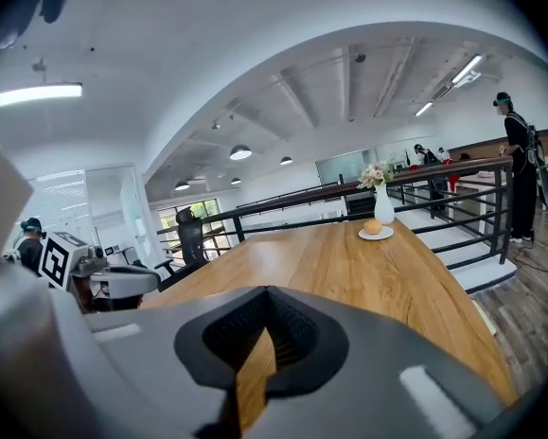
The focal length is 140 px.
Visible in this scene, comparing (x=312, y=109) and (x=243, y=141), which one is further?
(x=243, y=141)

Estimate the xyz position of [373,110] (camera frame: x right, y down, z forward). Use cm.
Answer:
(389.0, -417.5, 407.9)

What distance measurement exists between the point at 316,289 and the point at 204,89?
2.012 m

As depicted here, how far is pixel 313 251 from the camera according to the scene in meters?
0.607

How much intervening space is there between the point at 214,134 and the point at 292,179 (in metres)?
4.166

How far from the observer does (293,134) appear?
6141 mm

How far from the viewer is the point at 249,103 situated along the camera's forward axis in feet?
10.921

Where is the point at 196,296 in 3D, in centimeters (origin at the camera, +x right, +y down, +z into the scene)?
(-28.5, 28.9, 45.3)

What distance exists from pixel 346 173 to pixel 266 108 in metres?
4.523

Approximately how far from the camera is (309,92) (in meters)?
3.319

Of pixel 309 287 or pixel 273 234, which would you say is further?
pixel 273 234

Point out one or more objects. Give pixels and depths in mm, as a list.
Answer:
- bun (372,226): 562 mm

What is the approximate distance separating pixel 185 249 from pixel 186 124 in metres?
1.542

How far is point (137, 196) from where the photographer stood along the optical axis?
208.0 cm

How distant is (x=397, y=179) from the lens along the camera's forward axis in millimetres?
737

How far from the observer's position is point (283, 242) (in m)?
0.810

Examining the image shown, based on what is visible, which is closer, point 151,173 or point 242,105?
point 151,173

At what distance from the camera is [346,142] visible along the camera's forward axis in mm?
5478
